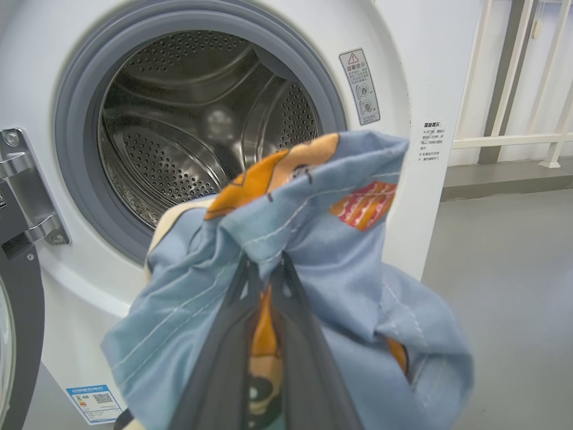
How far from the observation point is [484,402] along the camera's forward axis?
0.533 m

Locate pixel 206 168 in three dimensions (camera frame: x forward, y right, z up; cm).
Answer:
(70.9, -19.5, 11.4)

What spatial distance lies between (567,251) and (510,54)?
878 millimetres

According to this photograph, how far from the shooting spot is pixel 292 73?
1.078 ft

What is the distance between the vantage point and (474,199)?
4.195 ft

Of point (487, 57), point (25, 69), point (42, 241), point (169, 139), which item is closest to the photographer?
point (25, 69)

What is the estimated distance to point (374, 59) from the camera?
31.6 cm

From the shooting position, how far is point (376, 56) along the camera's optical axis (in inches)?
12.33

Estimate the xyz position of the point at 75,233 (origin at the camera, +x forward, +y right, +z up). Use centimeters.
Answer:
(34.1, -25.7, -2.3)

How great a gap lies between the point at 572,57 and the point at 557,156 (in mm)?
466

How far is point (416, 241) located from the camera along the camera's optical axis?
42.3cm

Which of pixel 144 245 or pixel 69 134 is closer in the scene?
pixel 69 134

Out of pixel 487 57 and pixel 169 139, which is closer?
pixel 169 139

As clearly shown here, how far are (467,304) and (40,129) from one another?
0.915 metres

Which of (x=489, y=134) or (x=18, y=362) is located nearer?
(x=18, y=362)

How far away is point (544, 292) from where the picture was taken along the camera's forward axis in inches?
30.42

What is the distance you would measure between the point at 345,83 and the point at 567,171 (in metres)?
1.670

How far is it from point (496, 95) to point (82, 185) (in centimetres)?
164.9

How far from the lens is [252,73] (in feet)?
1.991

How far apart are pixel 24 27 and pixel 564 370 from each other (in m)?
0.993

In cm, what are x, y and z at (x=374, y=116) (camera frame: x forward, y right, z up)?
(34.8, 10.5, 11.8)

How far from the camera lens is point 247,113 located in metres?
0.652

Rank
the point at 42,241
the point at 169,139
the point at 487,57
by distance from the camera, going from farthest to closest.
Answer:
the point at 487,57 > the point at 169,139 > the point at 42,241
